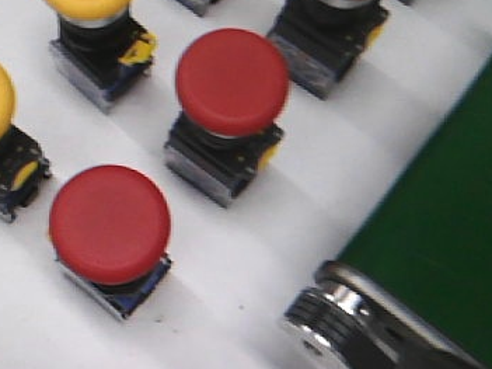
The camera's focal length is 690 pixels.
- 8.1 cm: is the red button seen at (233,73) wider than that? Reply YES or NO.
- NO
